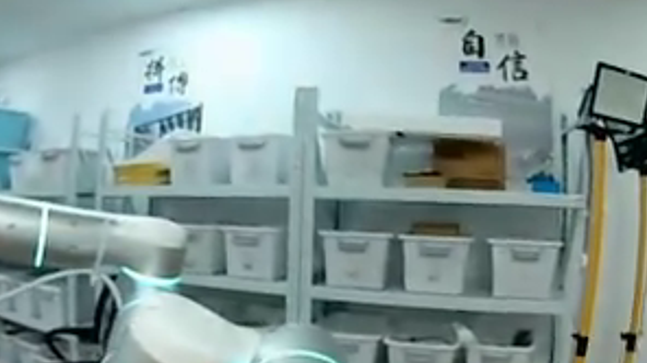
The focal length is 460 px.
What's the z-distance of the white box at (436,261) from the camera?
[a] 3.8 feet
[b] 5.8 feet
b
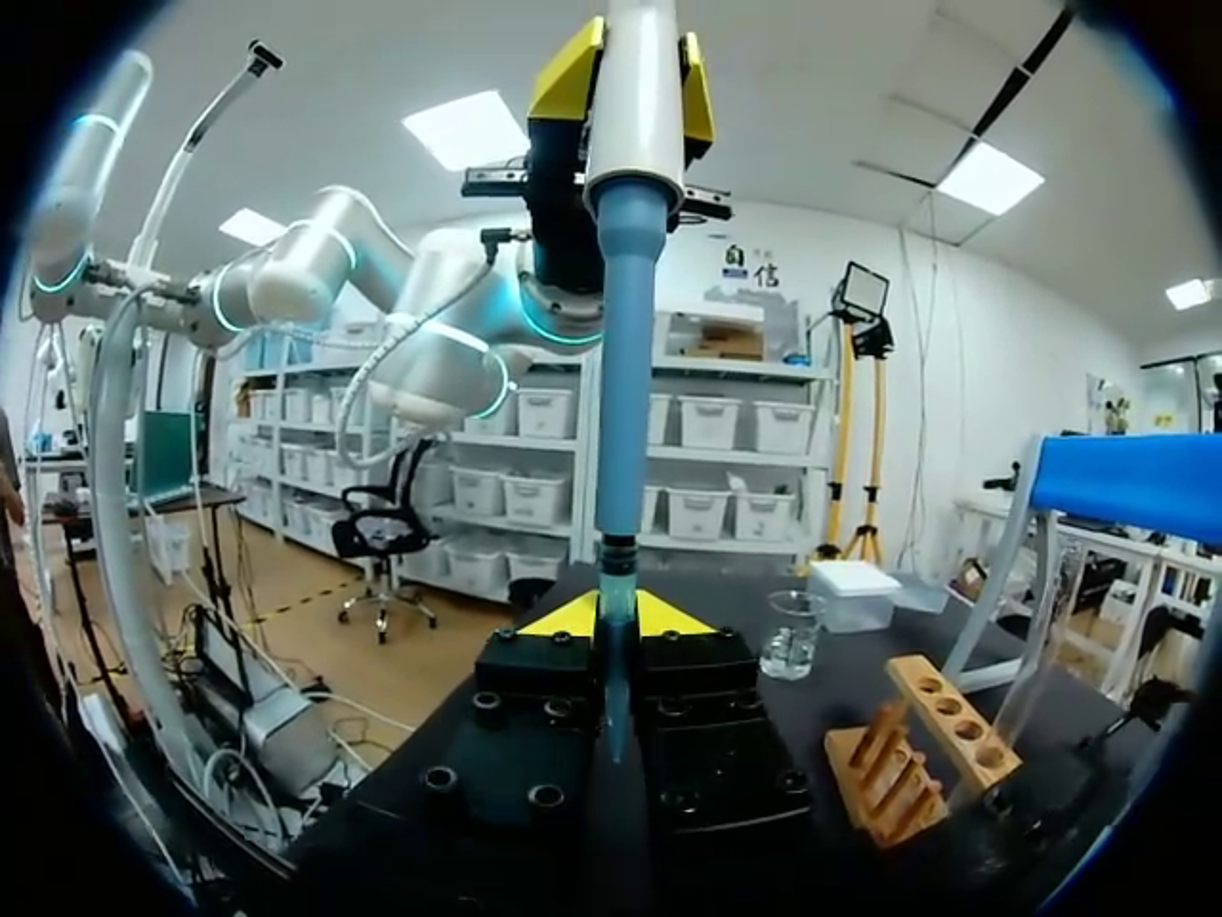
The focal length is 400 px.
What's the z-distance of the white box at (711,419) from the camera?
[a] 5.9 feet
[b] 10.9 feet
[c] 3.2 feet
a
